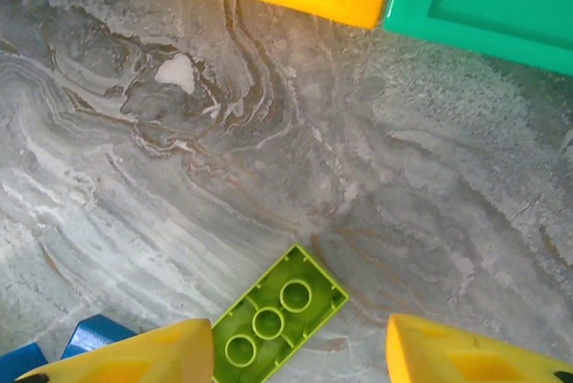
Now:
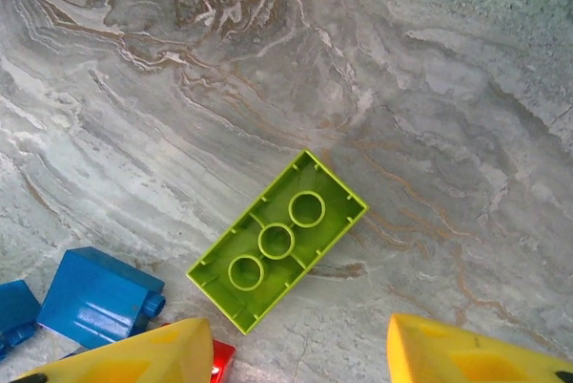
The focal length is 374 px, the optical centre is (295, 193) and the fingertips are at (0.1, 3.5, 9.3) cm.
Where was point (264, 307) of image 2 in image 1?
[256, 380]
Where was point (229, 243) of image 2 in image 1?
[226, 321]
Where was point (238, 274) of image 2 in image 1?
[234, 352]
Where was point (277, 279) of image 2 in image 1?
[269, 352]
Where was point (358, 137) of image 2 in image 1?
[343, 224]
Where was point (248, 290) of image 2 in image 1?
[242, 367]
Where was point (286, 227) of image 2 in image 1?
[277, 311]
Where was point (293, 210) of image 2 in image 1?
[283, 296]
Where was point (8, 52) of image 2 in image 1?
[33, 133]
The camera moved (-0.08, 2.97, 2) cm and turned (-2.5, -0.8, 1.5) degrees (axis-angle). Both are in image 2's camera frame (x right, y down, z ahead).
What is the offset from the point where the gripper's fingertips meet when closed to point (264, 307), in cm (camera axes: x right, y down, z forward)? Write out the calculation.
In image 1: (256, 380)
Lens distortion: small
Corrected for the turn = (256, 380) rotated by (2.5, 0.8, -1.5) degrees = (267, 361)
Shift in y = 361 − 307 = 54 px
Pixels from centre = 361 − 193 = 168 px
Depth = (focal length × move down − pixels from centre × move ahead) ÷ shift = (374 × 2.97 − 168 × 2) ÷ 54 = (1110.78 − 336) ÷ 54 = 774.78 ÷ 54 = 14.3 cm
Right of the camera = (x − centre x) × depth ÷ focal length = (264 − 295) × 14.3 ÷ 374 = -1.2 cm
Down from the camera = (y − centre y) × depth ÷ focal length = (307 − 193) × 14.3 ÷ 374 = 4.4 cm
Offset = (right, down, depth) − fingertips = (-1.2, 4.4, 14.3) − (0.1, 3.5, 9.3) = (-1.3, 0.9, 5.0) cm
Between the fingers? no
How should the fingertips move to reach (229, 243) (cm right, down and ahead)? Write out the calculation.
In image 1: (226, 321)
Lens distortion: small
Corrected for the turn = (226, 321) rotated by (2.5, 0.8, -1.5) degrees = (235, 304)
Shift in y = 304 − 243 = 61 px
Pixels from centre = 304 − 193 = 111 px
Depth = (focal length × move down − pixels from centre × move ahead) ÷ shift = (374 × 2.97 − 111 × 2) ÷ 61 = (1110.78 − 222) ÷ 61 = 888.78 ÷ 61 = 14.6 cm
Right of the camera = (x − centre x) × depth ÷ focal length = (229 − 295) × 14.6 ÷ 374 = -2.6 cm
Down from the camera = (y − centre y) × depth ÷ focal length = (243 − 193) × 14.6 ÷ 374 = 2.0 cm
Offset = (right, down, depth) − fingertips = (-2.6, 2.0, 14.6) − (0.1, 3.5, 9.3) = (-2.7, -1.5, 5.3) cm
Between the fingers? no
